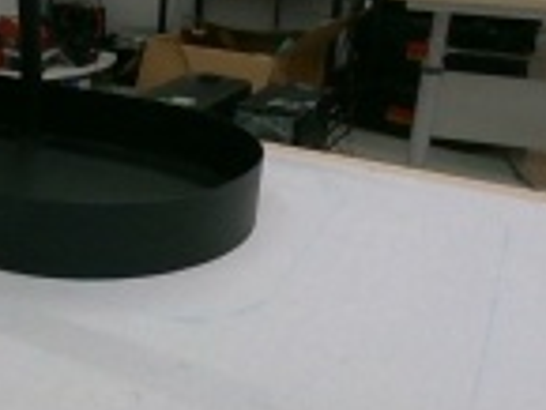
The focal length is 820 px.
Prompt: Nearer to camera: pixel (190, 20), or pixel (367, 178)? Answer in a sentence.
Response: Out of pixel (190, 20) and pixel (367, 178), closest to the camera is pixel (367, 178).

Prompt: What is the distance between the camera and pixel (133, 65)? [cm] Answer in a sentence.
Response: Looking through the camera, pixel (133, 65) is about 319.8 cm away.

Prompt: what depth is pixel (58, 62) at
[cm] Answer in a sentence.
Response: The distance from the camera to pixel (58, 62) comes out to 294.5 cm.

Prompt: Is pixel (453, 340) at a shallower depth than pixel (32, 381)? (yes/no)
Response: No.

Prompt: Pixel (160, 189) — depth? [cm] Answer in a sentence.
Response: Pixel (160, 189) sits 38.4 cm from the camera.

